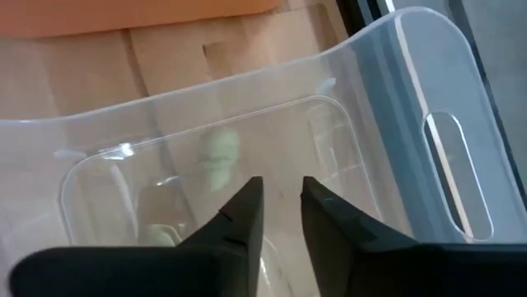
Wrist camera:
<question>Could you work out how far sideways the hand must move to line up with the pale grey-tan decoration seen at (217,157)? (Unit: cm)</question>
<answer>Around 3.7 cm left.</answer>
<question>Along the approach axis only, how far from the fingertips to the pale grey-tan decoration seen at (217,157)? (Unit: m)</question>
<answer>Looks like 0.052 m.</answer>
